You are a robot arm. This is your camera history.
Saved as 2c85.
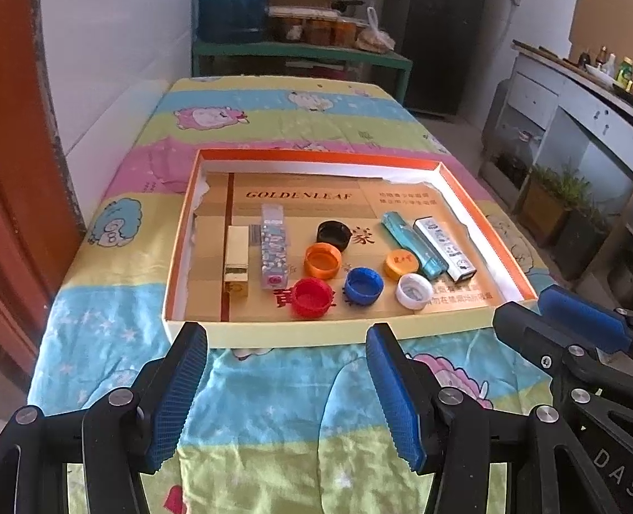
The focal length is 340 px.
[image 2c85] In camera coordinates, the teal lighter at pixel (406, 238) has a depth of 316 mm.
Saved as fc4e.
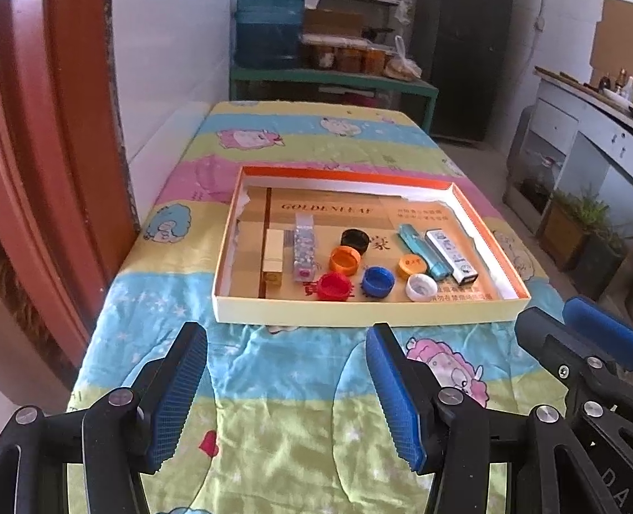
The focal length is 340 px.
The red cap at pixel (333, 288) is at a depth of 319 mm.
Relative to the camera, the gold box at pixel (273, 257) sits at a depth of 318 mm.
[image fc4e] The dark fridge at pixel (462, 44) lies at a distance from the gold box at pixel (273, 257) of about 2319 mm.
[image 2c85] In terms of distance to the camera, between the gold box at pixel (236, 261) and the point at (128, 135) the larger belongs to the point at (128, 135).
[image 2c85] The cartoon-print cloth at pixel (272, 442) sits 183 mm from the camera.
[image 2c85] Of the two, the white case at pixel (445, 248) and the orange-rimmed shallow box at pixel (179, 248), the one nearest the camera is the orange-rimmed shallow box.
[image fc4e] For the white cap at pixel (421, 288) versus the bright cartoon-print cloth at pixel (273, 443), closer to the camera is the bright cartoon-print cloth.
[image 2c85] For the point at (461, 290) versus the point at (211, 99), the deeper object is the point at (211, 99).
